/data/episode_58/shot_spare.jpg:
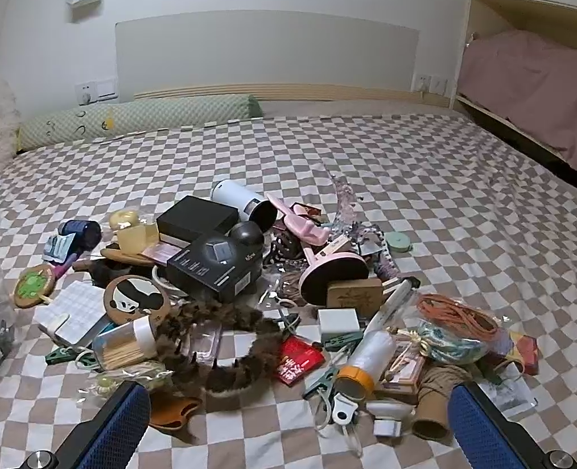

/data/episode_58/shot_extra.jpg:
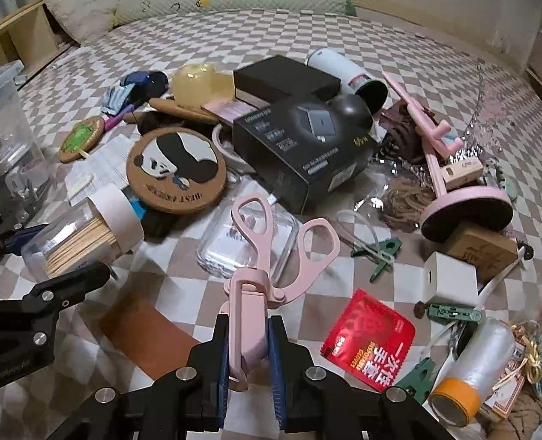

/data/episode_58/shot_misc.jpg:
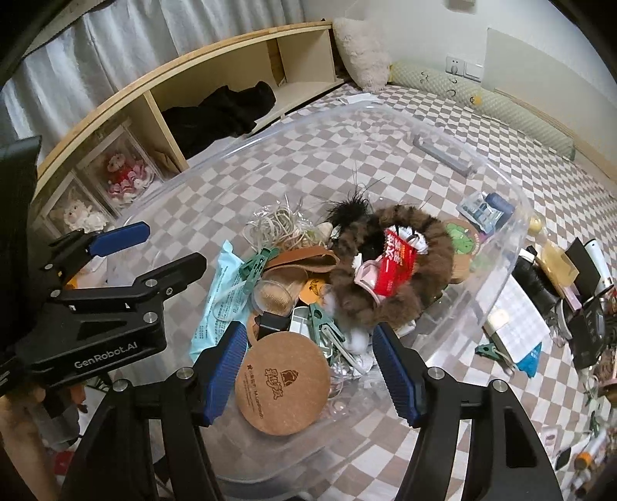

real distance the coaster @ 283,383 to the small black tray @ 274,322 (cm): 6
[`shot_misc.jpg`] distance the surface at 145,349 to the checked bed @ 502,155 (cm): 84
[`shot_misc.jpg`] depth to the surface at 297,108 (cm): 67
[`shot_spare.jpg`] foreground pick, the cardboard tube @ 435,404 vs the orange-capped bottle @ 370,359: cardboard tube
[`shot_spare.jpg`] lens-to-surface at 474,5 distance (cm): 114
